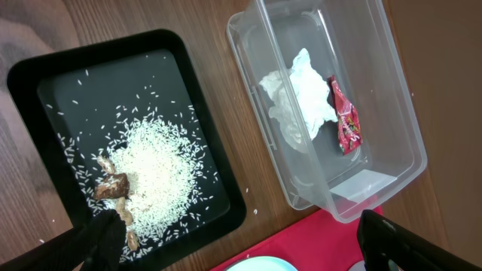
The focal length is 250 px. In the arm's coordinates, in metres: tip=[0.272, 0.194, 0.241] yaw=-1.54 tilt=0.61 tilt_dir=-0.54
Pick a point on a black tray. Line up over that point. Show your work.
Black tray: pixel (123, 61)
Going straight down, the gripper lands at: (175, 168)
Error right in the image ≈ -0.068 m
Error up in the image ≈ 0.139 m
Image right, in the arm's axes = (cos(yaw), sin(yaw)) = (cos(-1.54), sin(-1.54)) = (0.031, -1.000)
Image up, in the arm's axes = (-sin(yaw), cos(yaw)) = (1.000, 0.031)
Move = error right · image right + error up · image up = -0.068 · (0.031, -1.000) + 0.139 · (1.000, 0.031) = (0.137, 0.072) m
New position = tip + move = (0.272, 0.194) + (0.137, 0.072) = (0.409, 0.266) m
Distance to move = √(0.137² + 0.072²) = 0.155 m
Lined up to begin with (within 0.02 m)? 0.155 ≥ 0.02, so no
